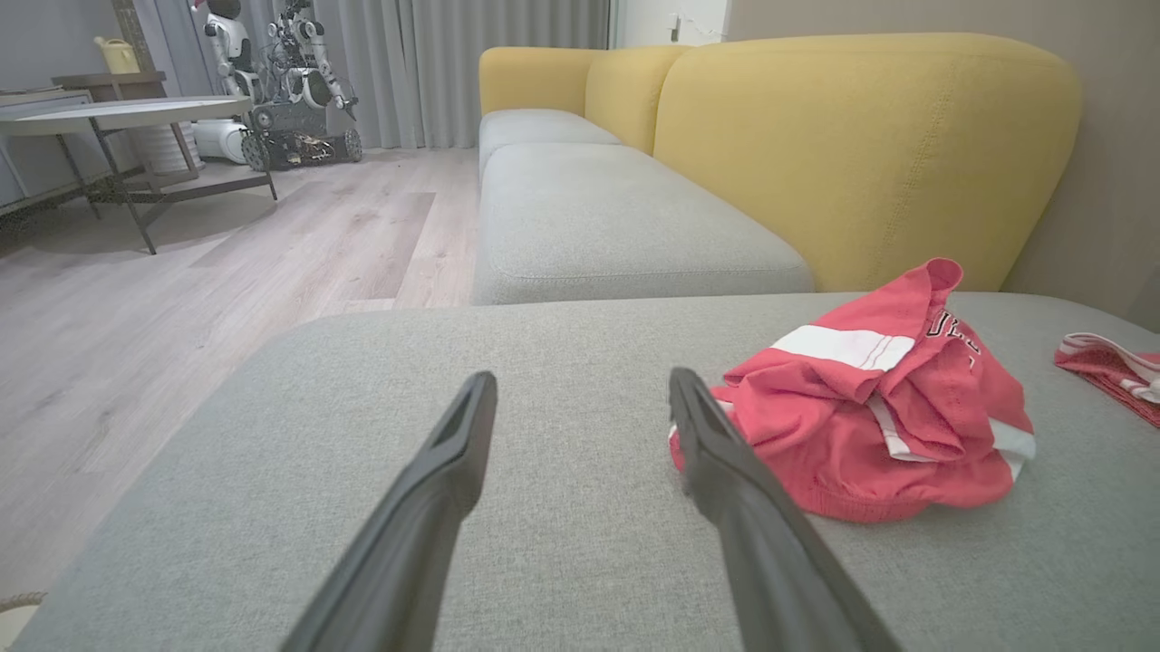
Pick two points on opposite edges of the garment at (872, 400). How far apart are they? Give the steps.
True size ≈ 14.8 cm
Edges: (827, 313), (928, 506)
Size in pixels = √((928 - 827)² + (506 - 313)²) = 218 px
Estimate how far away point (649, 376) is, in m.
0.367
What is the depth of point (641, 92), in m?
1.640
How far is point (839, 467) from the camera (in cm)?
25.3
